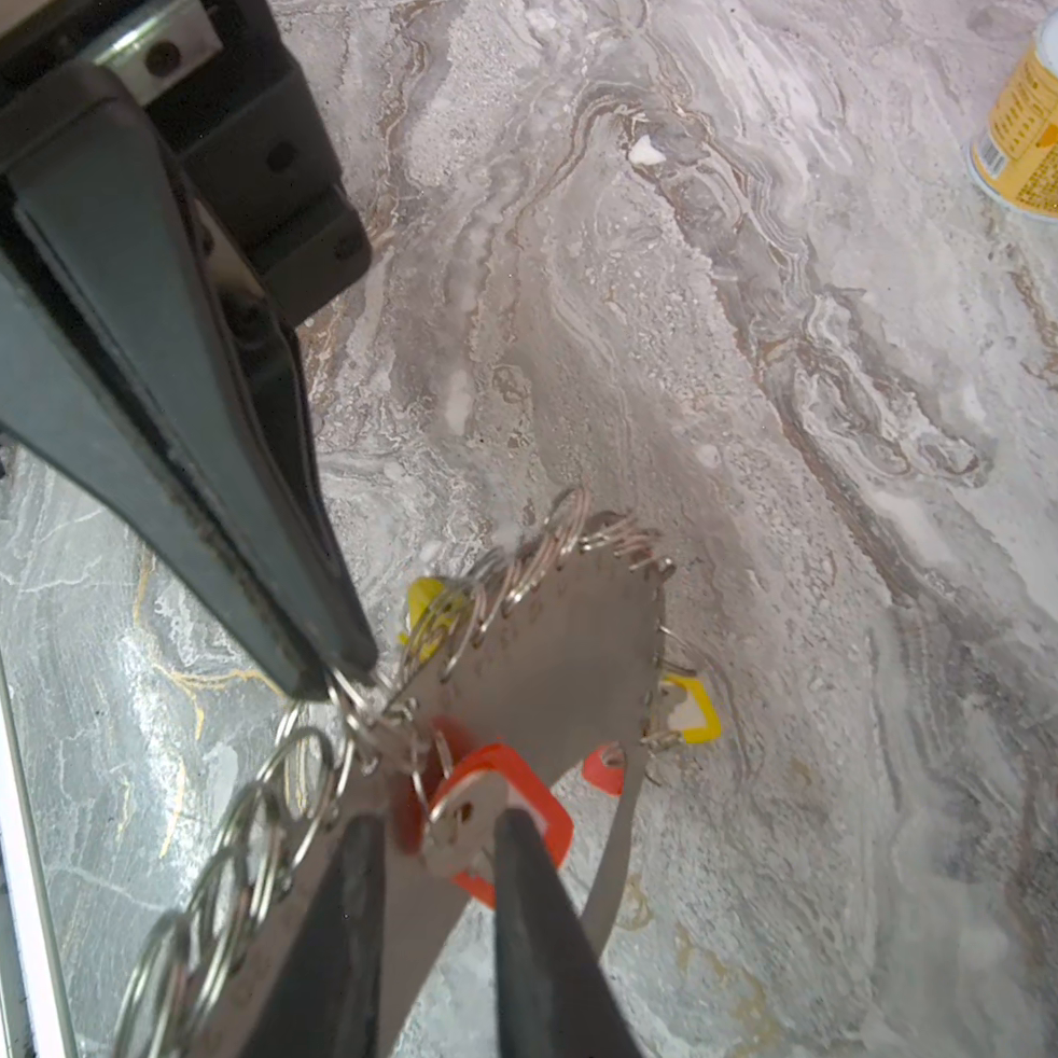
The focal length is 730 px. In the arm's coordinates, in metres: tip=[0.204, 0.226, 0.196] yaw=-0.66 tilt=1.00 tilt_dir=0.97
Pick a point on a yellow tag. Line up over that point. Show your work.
Yellow tag: pixel (697, 726)
Spot straight below the gripper: (440, 859)
Error right in the image ~ 0.084 m
Error up in the image ~ 0.045 m
Image right, in the arm's axes = (cos(yaw), sin(yaw)) = (cos(-0.66), sin(-0.66)) = (0.790, -0.613)
Image up, in the arm's axes = (-sin(yaw), cos(yaw)) = (0.613, 0.790)
Move = error right * image right + error up * image up = 0.084 * (0.790, -0.613) + 0.045 * (0.613, 0.790) = (0.094, -0.016) m
Goal = tip + move = (0.204, 0.226) + (0.094, -0.016) = (0.298, 0.210) m
Length of the move = sqrt(0.094**2 + (-0.016)**2) = 0.095 m
Already lined up (within 0.02 m)? 0.095 >= 0.02, so no
